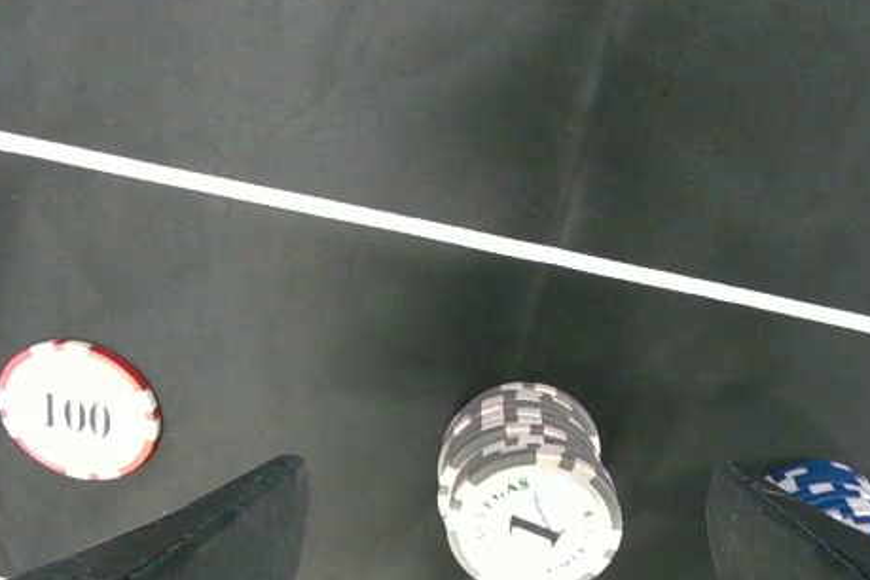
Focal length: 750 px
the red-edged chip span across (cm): 4
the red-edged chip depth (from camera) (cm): 19
